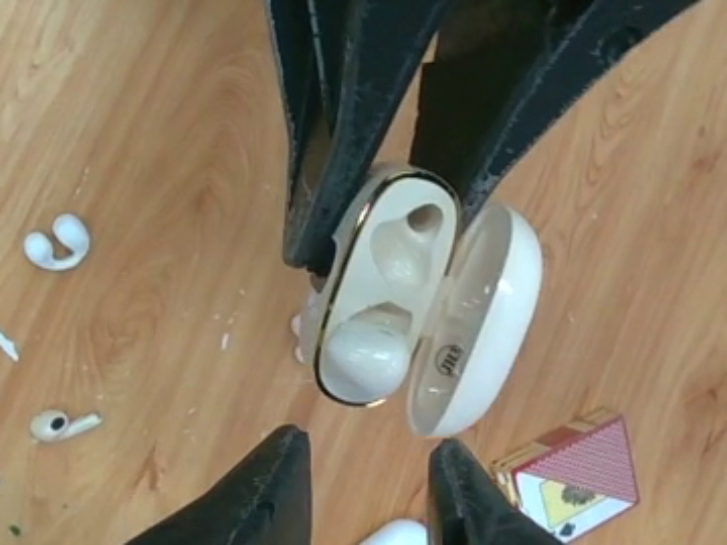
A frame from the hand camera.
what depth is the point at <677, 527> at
Seen from the camera, the point at <677, 527> lies at a depth of 58.8 centimetres.
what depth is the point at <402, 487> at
Seen from the camera, the point at <402, 487> lies at a depth of 49.2 centimetres.
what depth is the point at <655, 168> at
Seen from the camera, the point at <655, 168> lies at a depth of 55.6 centimetres.
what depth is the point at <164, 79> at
Seen from the camera, the point at <164, 79> lies at a depth of 42.3 centimetres.
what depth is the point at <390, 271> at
Seen from the camera, the point at <390, 271> lies at a depth of 18.4 centimetres.
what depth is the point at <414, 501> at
Seen from the camera, the point at <414, 501> lies at a depth of 49.6 centimetres.
